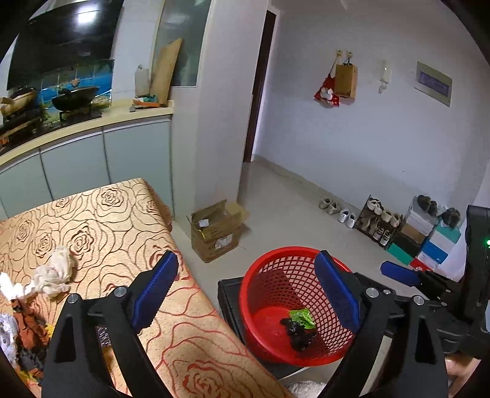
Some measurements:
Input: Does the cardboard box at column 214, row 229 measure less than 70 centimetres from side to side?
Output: Yes.
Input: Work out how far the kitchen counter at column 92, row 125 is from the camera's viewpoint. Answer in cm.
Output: I'd estimate 60.6 centimetres.
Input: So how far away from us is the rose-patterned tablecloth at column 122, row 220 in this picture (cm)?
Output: About 29.6 centimetres.
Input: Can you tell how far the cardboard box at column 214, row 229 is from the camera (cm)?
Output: Its depth is about 96.2 centimetres.
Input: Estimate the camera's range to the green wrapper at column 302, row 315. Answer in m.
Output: The camera is 0.332 metres from the green wrapper at column 302, row 315.
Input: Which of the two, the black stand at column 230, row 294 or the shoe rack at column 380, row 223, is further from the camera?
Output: It's the shoe rack.
